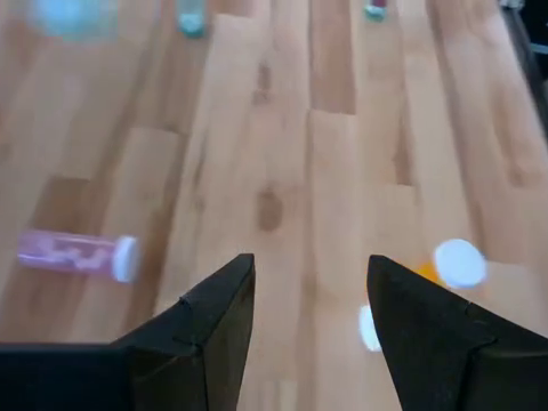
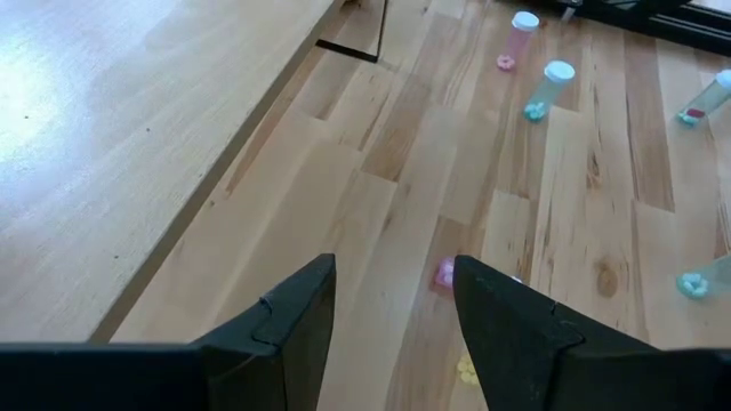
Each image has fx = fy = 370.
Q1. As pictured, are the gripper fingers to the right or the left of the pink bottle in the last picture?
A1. Left

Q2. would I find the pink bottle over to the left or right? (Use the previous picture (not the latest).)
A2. Left

